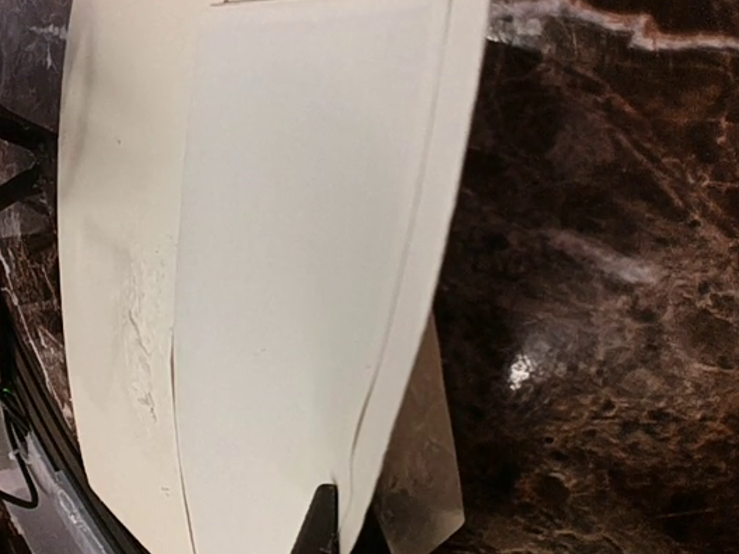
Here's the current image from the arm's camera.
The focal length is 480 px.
Out of pixel (241,191) and pixel (303,539), closest to the camera is pixel (303,539).
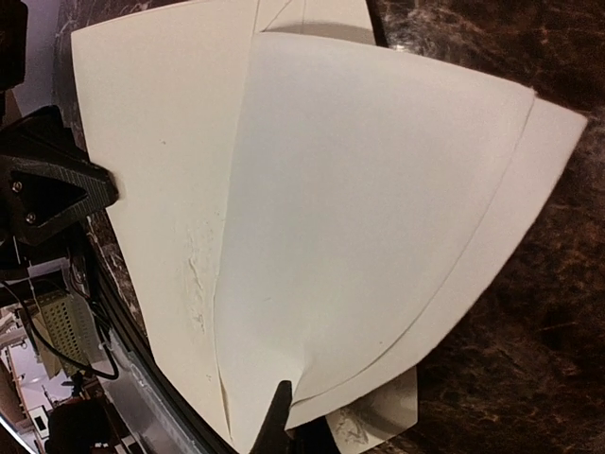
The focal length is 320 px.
Out of pixel (428,396) and pixel (262,299), closest to the camera is pixel (428,396).
